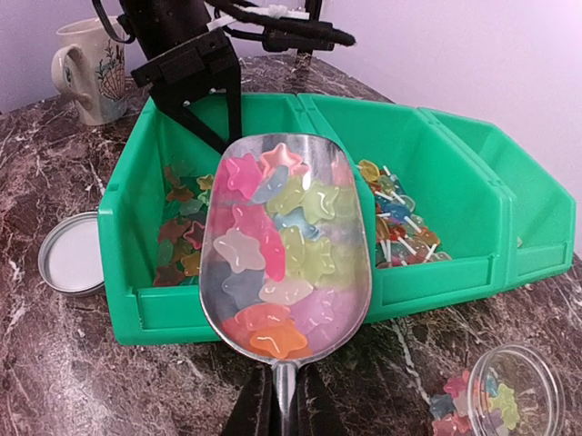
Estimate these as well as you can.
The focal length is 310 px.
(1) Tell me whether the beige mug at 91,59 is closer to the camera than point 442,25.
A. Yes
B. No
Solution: A
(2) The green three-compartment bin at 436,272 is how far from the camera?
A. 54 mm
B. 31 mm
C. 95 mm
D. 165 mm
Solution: D
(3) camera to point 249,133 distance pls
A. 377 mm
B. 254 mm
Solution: B
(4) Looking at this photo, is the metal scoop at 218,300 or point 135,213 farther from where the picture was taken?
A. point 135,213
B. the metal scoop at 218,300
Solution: A
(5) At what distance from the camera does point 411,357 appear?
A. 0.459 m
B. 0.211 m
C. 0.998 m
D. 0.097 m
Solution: B
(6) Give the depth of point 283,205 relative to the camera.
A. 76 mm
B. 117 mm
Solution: B
